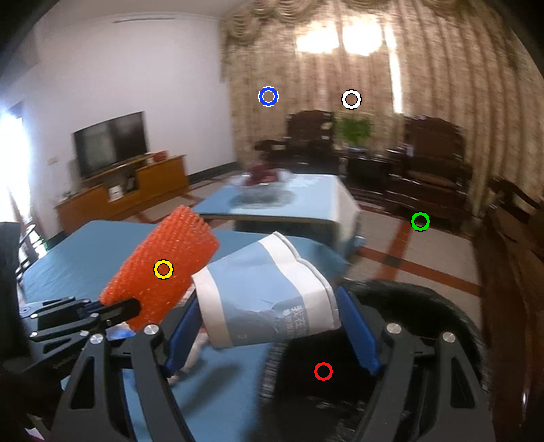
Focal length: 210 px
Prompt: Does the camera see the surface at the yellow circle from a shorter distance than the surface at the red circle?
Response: Yes

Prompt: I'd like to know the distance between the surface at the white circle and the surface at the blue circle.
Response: My estimate is 1.42m.

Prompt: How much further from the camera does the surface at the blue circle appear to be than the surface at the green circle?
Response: It's 1.38m deeper.

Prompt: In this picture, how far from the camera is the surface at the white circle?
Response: Looks like 2.10m.

